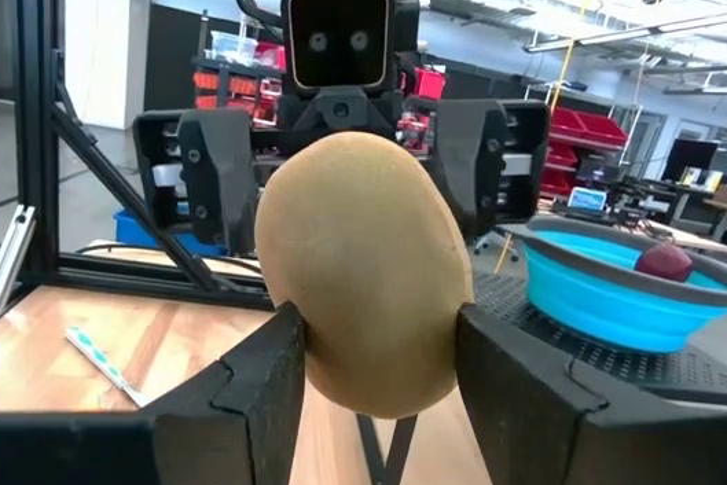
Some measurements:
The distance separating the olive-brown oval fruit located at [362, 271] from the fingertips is 0.019 meters.
